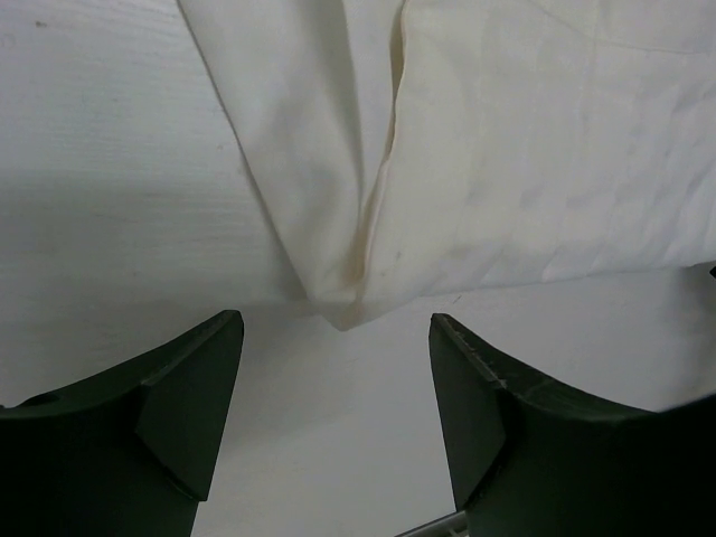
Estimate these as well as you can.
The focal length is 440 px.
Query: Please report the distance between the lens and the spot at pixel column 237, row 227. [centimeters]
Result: Roughly 18.1 centimeters from the viewpoint.
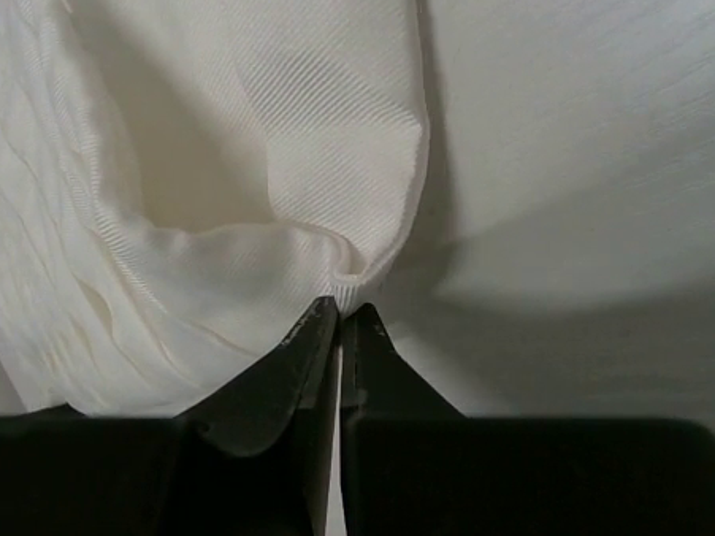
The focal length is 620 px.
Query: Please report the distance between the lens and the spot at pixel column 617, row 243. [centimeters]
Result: Roughly 10.7 centimeters from the viewpoint.
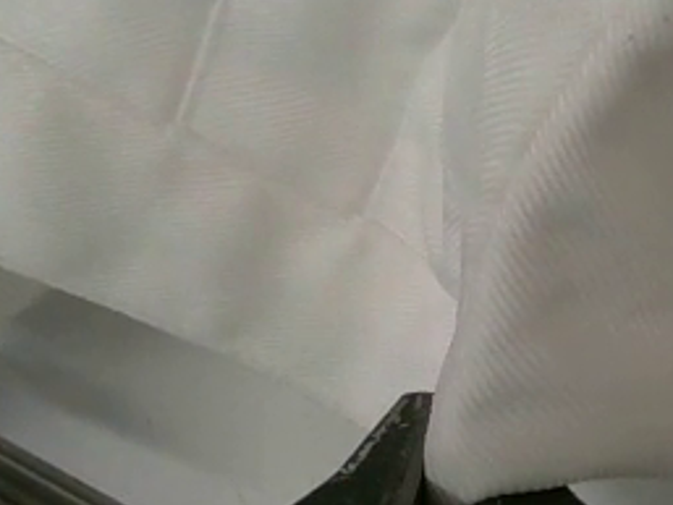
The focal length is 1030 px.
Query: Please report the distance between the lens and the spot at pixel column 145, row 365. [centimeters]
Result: Roughly 30.2 centimeters from the viewpoint.
